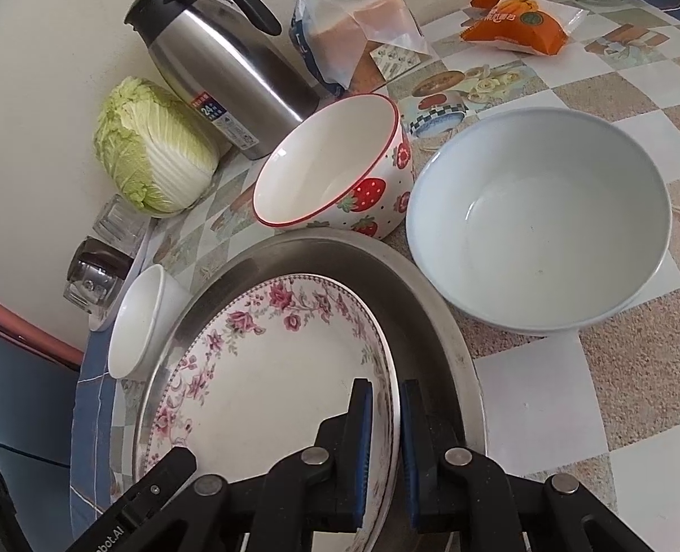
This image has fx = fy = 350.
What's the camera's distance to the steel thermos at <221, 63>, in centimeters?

32.1 cm.

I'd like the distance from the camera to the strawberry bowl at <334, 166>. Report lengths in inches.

10.7 in.

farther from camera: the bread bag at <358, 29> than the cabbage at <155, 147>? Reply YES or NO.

NO.

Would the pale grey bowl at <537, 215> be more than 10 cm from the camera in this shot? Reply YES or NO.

YES.

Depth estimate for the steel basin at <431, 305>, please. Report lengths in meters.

0.122 m.

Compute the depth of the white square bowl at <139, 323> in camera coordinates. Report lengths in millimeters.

334 mm.

